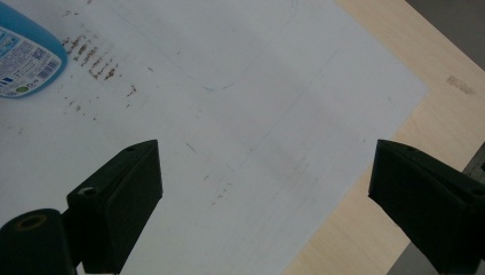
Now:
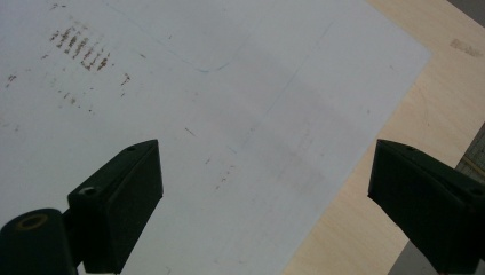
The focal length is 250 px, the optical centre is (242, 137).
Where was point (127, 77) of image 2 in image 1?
[133, 89]
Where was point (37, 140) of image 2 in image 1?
[39, 144]
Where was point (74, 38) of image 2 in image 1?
[84, 46]
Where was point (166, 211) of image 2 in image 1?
[162, 223]
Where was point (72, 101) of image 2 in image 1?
[77, 108]
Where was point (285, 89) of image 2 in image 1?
[286, 113]
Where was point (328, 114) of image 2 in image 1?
[326, 139]
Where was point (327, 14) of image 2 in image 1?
[332, 42]
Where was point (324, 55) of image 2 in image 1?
[326, 82]
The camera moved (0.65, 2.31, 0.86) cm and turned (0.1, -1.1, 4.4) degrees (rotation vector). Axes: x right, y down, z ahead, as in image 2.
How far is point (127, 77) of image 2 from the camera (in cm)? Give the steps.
Same point in image 1: (133, 89)
Lens distortion: small
With the camera's turn undone = (133, 89) rotated by (-0.1, 1.1, -4.4) degrees = (135, 98)
Disparity in y = 98 − 77 = 21 px
Pixels from centre = 98 − 137 = -39 px
Depth = (focal length × move down − pixels from centre × move ahead) / disparity = (250 × 2.31 − (-39) × 0.86) / 21 = (577.5 − (-33.54)) / 21 = 611.04 / 21 = 29.1 cm
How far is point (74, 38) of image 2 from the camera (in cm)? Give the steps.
Same point in image 1: (84, 46)
Lens distortion: small
With the camera's turn undone = (84, 46) rotated by (-0.1, 1.1, -4.4) degrees = (84, 60)
Disparity in y = 60 − 38 = 22 px
Pixels from centre = 60 − 137 = -77 px
Depth = (focal length × move down − pixels from centre × move ahead) / disparity = (250 × 2.31 − (-77) × 0.86) / 22 = (577.5 − (-66.22)) / 22 = 643.72 / 22 = 29.3 cm
